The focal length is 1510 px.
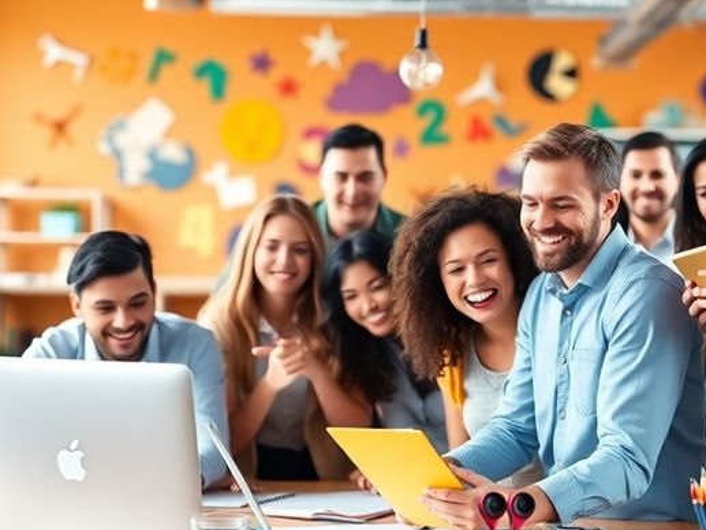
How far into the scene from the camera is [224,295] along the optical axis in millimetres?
4005

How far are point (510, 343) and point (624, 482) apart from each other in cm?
71

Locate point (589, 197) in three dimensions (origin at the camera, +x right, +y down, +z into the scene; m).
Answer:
(0.44, -0.13, 2.78)

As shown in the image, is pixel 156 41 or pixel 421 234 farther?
pixel 156 41

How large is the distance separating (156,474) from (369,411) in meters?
1.44

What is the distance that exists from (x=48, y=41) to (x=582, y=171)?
25.5 ft

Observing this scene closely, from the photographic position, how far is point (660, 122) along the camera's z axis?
10.0 m

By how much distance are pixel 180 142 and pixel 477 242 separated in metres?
7.09

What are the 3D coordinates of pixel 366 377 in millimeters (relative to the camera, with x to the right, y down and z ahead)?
(34, 280, 3777)

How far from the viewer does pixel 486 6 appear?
852cm

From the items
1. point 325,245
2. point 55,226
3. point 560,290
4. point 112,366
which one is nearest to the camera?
point 112,366

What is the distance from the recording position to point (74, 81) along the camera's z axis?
10.1m

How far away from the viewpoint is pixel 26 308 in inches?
391

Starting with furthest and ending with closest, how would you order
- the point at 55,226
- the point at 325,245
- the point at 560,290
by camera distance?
the point at 55,226, the point at 325,245, the point at 560,290

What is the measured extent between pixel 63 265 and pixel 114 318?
647 centimetres

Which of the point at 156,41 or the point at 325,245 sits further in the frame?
the point at 156,41

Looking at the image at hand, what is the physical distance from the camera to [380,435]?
93.6 inches

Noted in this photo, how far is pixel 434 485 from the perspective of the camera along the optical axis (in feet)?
7.97

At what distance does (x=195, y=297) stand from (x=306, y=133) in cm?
130

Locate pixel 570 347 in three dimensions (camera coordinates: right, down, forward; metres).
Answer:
(0.40, 0.15, 2.80)

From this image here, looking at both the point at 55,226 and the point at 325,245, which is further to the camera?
the point at 55,226

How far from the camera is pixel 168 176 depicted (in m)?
10.0

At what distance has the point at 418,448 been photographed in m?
2.33
